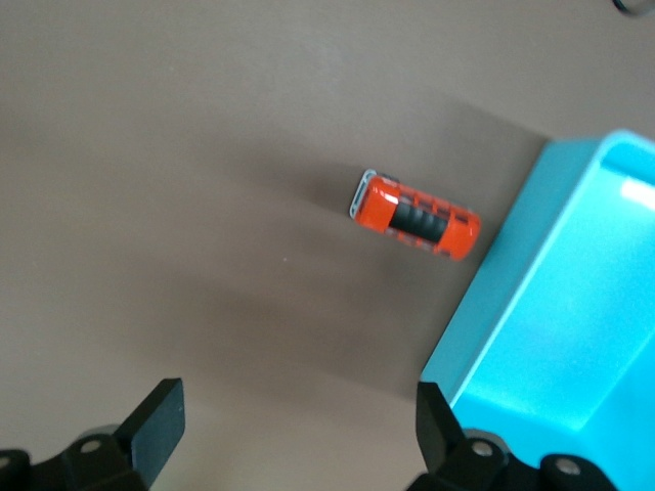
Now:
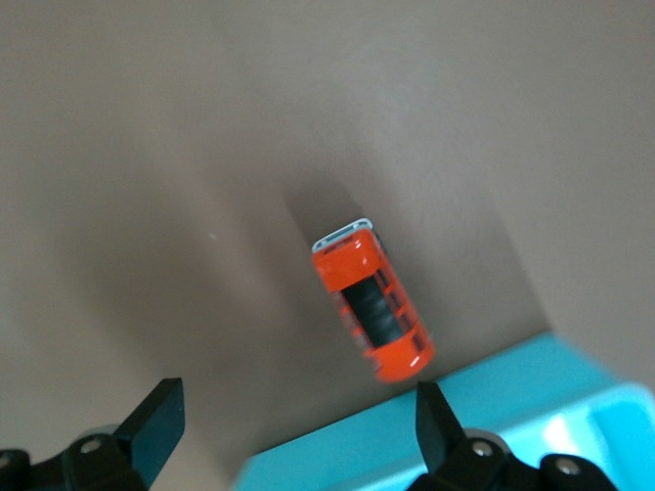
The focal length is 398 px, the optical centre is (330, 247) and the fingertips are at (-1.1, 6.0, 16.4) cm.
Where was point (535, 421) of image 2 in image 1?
[569, 201]
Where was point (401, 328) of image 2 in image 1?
[443, 218]
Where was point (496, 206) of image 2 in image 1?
[442, 91]
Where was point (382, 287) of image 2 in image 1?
[411, 204]
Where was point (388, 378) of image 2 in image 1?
[462, 254]
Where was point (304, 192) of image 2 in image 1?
[317, 186]
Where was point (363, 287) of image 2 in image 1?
[400, 213]
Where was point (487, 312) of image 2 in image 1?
[494, 162]
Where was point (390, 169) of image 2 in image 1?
[357, 127]
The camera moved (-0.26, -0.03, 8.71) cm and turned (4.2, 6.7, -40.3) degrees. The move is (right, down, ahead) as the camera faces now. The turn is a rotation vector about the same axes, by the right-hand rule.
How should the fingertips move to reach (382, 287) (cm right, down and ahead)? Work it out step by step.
In image 1: (411, 204)
Lens distortion: small
With the camera's turn undone = (411, 204) rotated by (-4.2, -6.7, 40.3) degrees = (366, 277)
Shift in x = 366 - 382 = -16 px
Pixels from centre = 366 - 330 = 36 px
Depth = (focal length × move right - pixels from centre × move ahead) / shift = (398 × (-0.26) - 36 × 8.71) / (-16) = (-103.48 - 313.56) / (-16) = -417.04 / (-16) = 26.1 cm
Right of the camera = (x - centre x) × depth / focal length = (382 - 330) × 26.1 / 398 = 3.4 cm
Down from the camera = (y - centre y) × depth / focal length = (287 - 247) × 26.1 / 398 = 2.6 cm
Offset = (right, down, depth) - fingertips = (3.4, 2.6, 26.1) - (-1.1, 6.0, 16.4) = (4.5, -3.4, 9.7) cm
If I closed now, would that point be between the fingertips? no
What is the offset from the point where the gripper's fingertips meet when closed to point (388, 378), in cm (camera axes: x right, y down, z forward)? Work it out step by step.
In image 1: (462, 254)
Lens distortion: small
With the camera's turn undone = (462, 254) rotated by (-4.2, -6.7, 40.3) degrees = (372, 347)
Shift in y = 347 - 378 = -31 px
Pixels from centre = 347 - 247 = 100 px
Depth = (focal length × move down - pixels from centre × move ahead) / shift = (398 × (-0.03) - 100 × 8.71) / (-31) = (-11.94 - 871) / (-31) = -882.94 / (-31) = 28.5 cm
Right of the camera = (x - centre x) × depth / focal length = (388 - 330) × 28.5 / 398 = 4.2 cm
Down from the camera = (y - centre y) × depth / focal length = (378 - 247) × 28.5 / 398 = 9.4 cm
Offset = (right, down, depth) - fingertips = (4.2, 9.4, 28.5) - (-1.1, 6.0, 16.4) = (5.3, 3.4, 12.1) cm
If I closed now, would that point be between the fingertips? no
